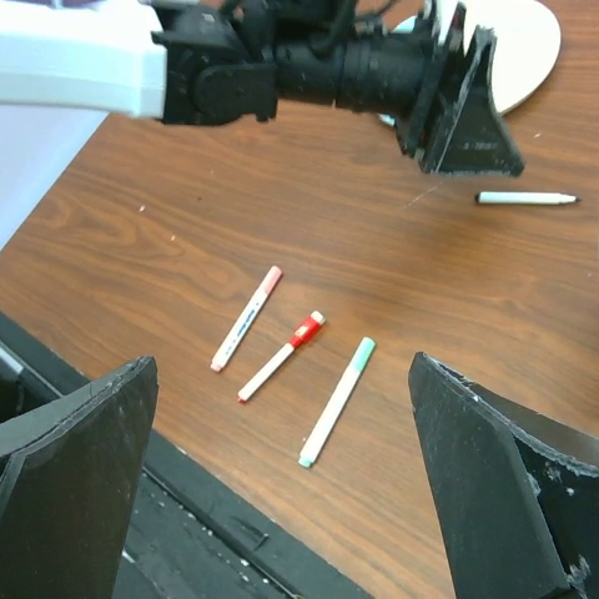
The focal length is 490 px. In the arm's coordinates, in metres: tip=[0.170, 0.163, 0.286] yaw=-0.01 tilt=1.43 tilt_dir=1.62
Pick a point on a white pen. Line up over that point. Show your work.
White pen: pixel (260, 296)
Where the gripper would land: (426, 504)
Error right in the picture ≈ -0.135 m
Error up in the picture ≈ 0.208 m
Picture right, in the arm's axes = (cos(yaw), sin(yaw)) = (cos(-0.01), sin(-0.01)) = (1.000, -0.010)
Picture up, in the arm's axes = (-sin(yaw), cos(yaw)) = (0.010, 1.000)
Move = error right * picture right + error up * picture up = -0.135 * (1.000, -0.010) + 0.208 * (0.010, 1.000) = (-0.133, 0.209) m
Target = tip + move = (0.170, 0.163) + (-0.133, 0.209) = (0.037, 0.372) m
Length of the move = sqrt((-0.133)^2 + 0.209^2) = 0.248 m
Already lined up (within 0.02 m)? 0.248 >= 0.02, so no
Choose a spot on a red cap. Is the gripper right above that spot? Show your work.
Red cap: pixel (310, 325)
Where the gripper would land: (426, 504)
Error right in the picture ≈ -0.082 m
Error up in the picture ≈ 0.162 m
Picture right, in the arm's axes = (cos(yaw), sin(yaw)) = (cos(-0.01), sin(-0.01)) = (1.000, -0.010)
Picture up, in the arm's axes = (-sin(yaw), cos(yaw)) = (0.010, 1.000)
Move = error right * picture right + error up * picture up = -0.082 * (1.000, -0.010) + 0.162 * (0.010, 1.000) = (-0.080, 0.163) m
Target = tip + move = (0.170, 0.163) + (-0.080, 0.163) = (0.090, 0.326) m
Length of the move = sqrt((-0.080)^2 + 0.163^2) = 0.182 m
Lined up (within 0.02 m)? 0.182 >= 0.02, so no
